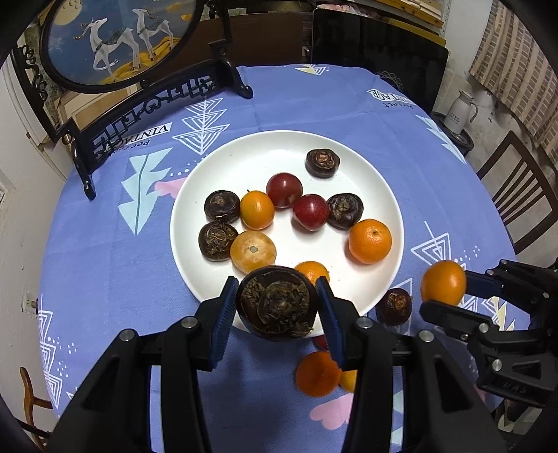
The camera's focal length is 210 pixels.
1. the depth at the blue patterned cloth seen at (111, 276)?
21.1 centimeters
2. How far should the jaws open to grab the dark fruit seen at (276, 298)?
4.2 centimeters
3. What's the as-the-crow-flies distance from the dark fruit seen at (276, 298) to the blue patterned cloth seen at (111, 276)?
24.2 centimeters
